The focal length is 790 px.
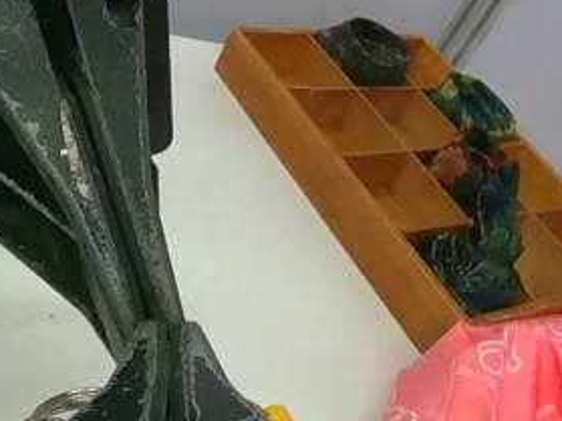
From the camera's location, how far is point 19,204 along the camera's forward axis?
0.191 metres

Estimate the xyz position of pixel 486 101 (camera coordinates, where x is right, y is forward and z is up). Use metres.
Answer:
(0.196, 0.796, 0.104)

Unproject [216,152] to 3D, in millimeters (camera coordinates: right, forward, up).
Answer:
(-55, 657, 48)

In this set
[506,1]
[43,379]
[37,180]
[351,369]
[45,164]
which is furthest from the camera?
[506,1]

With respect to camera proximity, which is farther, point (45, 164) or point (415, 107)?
point (415, 107)

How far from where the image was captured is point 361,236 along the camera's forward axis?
2.041ft

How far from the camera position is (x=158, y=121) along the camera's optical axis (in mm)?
220

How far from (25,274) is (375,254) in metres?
0.267

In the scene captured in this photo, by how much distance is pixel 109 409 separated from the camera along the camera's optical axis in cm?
9.6

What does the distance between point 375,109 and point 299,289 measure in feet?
0.702

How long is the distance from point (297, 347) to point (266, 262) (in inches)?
2.96

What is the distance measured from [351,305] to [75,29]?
0.454 m

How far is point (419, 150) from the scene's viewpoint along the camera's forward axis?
70.0cm

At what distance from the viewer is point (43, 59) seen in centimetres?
15.9

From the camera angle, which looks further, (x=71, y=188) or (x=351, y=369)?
(x=351, y=369)

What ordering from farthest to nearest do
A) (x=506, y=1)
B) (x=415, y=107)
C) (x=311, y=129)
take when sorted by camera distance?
(x=506, y=1) > (x=415, y=107) > (x=311, y=129)

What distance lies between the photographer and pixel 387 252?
60.1cm

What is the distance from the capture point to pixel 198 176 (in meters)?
0.625

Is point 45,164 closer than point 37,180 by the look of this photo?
Yes

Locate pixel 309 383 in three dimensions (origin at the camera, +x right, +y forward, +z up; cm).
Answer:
(1.8, 51.9, -11.4)

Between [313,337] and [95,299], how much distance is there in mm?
390

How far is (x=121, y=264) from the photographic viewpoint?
0.160m
